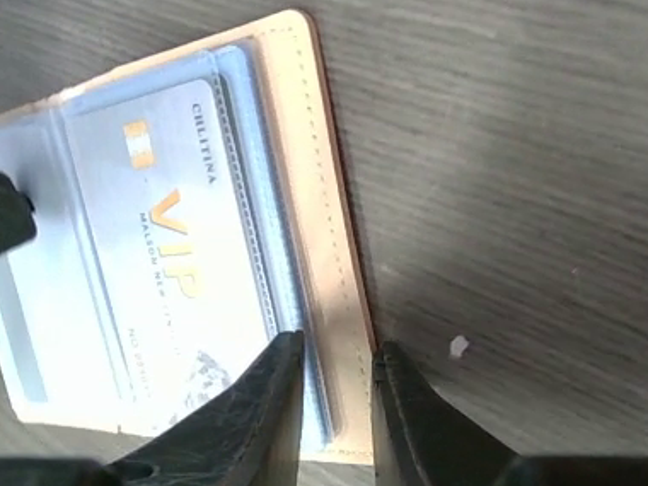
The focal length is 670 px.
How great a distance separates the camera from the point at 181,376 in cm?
18.0

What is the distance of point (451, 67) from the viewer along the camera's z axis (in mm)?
126

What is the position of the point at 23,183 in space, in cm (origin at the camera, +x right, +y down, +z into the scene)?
(-8.8, -1.7, 19.8)

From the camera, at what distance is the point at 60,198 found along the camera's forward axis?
0.190m

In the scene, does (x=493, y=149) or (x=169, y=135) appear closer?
(x=493, y=149)

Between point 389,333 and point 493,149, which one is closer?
point 493,149

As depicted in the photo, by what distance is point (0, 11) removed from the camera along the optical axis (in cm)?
19.9

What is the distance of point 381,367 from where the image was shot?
0.122 metres

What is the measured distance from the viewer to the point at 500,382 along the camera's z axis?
0.135 metres

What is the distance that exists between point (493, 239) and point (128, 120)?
9.5 cm

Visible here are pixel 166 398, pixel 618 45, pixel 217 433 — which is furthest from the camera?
pixel 166 398

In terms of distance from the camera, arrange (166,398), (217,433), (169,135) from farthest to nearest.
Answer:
1. (166,398)
2. (169,135)
3. (217,433)

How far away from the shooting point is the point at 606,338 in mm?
121

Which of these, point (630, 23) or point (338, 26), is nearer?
point (630, 23)

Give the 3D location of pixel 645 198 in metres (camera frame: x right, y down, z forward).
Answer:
(0.055, -0.008, 0.112)

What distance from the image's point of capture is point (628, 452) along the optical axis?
0.123 m

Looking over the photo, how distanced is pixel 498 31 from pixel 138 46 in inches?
3.69

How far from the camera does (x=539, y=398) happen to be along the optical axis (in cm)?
13.1

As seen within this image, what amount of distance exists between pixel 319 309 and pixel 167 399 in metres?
0.060

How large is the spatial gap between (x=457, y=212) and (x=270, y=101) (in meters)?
0.048

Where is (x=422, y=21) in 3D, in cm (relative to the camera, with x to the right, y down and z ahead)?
(1.9, -4.2, 12.7)

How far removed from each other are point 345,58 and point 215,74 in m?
0.031

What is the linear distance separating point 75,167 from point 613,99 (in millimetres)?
136
